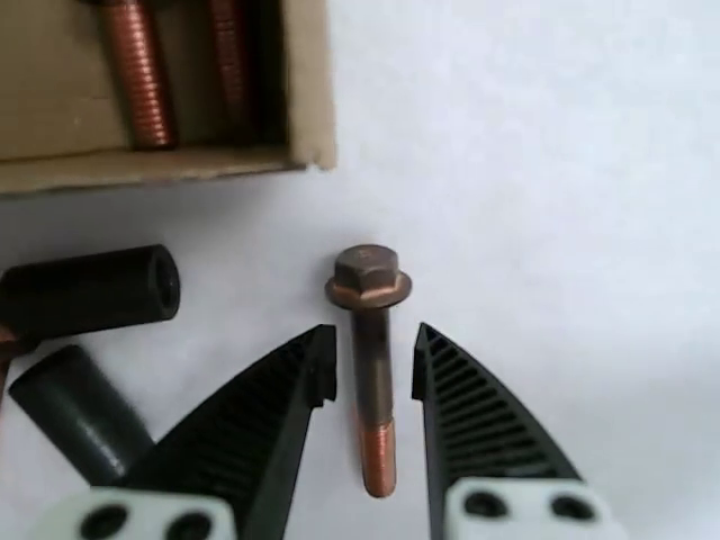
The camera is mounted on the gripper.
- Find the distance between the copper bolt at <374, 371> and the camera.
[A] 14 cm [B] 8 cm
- [A]
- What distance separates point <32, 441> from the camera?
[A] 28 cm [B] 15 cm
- [B]
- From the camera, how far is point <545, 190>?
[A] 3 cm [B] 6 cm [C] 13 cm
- [C]
